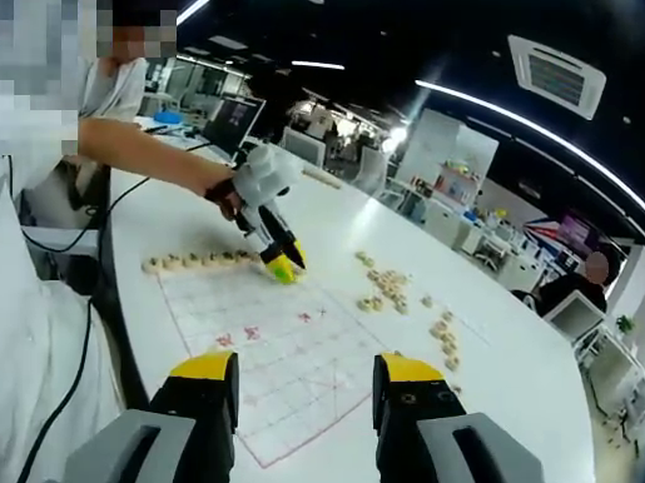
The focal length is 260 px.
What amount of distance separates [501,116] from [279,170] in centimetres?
531.4

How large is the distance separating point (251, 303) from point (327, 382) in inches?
5.68

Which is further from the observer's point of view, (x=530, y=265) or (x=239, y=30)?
(x=239, y=30)

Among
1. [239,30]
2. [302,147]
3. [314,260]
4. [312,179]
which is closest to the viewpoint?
[314,260]

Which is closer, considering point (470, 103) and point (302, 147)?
point (302, 147)

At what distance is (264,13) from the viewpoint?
285.0 centimetres

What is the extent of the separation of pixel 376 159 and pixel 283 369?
2.77 metres

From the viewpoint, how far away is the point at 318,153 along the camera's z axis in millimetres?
1684

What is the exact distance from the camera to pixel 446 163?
379.9 cm

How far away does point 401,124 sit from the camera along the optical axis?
15.212ft

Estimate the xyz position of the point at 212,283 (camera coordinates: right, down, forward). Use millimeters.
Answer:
(-150, 59, 338)

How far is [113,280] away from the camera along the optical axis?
10.34 inches

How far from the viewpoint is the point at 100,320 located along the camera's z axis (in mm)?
239

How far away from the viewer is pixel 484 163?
3493 mm

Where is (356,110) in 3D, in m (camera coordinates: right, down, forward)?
(0.703, -2.582, 4.759)

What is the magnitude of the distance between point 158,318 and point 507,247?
3744 millimetres

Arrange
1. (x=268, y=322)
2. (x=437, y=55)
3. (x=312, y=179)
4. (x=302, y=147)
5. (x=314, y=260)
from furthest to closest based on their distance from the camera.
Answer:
(x=437, y=55)
(x=302, y=147)
(x=312, y=179)
(x=314, y=260)
(x=268, y=322)

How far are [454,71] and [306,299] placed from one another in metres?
3.99

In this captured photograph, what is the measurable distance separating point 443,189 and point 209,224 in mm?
4023

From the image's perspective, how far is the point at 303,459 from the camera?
17.4cm

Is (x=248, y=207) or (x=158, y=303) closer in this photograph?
(x=158, y=303)

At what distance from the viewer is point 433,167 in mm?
4573

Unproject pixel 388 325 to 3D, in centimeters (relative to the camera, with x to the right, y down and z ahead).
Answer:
(11.1, 14.0, 41.4)
